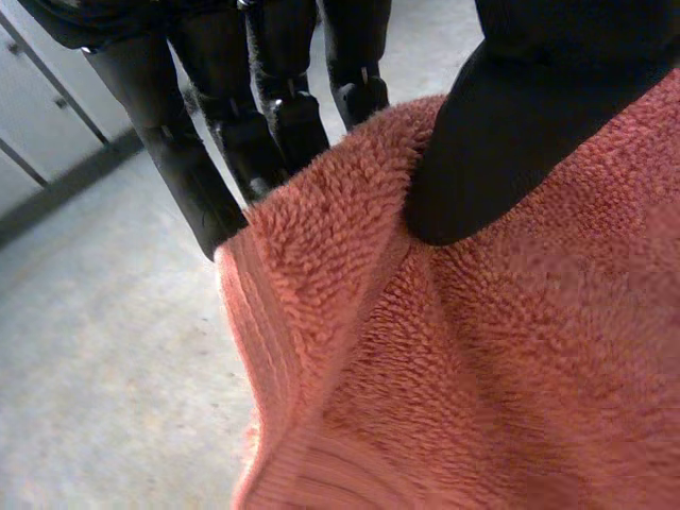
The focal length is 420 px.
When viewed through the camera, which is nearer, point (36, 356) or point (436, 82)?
point (36, 356)

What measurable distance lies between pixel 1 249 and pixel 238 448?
1.007m

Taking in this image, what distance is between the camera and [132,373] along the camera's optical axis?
74.9cm

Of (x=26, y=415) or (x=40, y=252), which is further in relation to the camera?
(x=40, y=252)

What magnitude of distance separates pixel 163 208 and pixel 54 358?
41.1cm

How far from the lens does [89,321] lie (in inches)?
34.12

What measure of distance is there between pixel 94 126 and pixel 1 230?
0.381 metres

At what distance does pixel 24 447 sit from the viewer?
719 millimetres

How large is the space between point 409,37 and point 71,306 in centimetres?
118.8

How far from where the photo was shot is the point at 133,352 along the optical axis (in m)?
0.781

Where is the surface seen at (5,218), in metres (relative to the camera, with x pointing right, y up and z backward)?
(-0.921, 0.111, -1.135)

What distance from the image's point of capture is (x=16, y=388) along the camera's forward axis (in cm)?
80.7

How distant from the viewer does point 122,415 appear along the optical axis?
0.698 m

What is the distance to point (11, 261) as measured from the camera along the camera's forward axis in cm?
109.7

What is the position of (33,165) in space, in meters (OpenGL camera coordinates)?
(-0.828, 0.252, -1.112)

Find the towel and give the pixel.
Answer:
(478, 352)

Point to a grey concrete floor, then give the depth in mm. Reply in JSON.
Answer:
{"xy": [97, 383], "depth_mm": 760}

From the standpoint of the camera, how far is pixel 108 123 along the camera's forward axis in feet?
3.873

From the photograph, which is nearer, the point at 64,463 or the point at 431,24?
the point at 64,463
